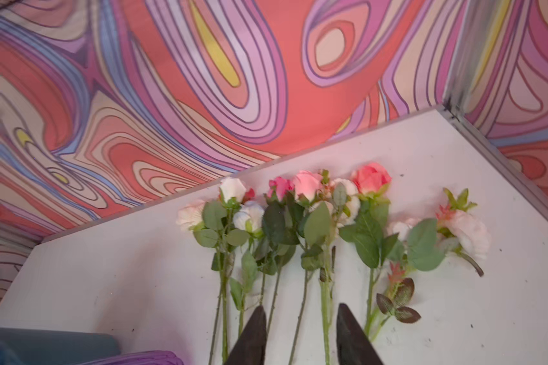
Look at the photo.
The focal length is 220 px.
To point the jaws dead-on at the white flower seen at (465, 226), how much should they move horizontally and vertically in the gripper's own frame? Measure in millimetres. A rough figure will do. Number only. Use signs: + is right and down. (219, 72)
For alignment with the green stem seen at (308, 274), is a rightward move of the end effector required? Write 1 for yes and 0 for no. 1
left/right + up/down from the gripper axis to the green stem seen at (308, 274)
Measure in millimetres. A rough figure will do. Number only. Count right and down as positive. (22, 188)
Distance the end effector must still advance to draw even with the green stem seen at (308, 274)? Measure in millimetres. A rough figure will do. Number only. 202
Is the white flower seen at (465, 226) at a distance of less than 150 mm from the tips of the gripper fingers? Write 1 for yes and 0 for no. 0
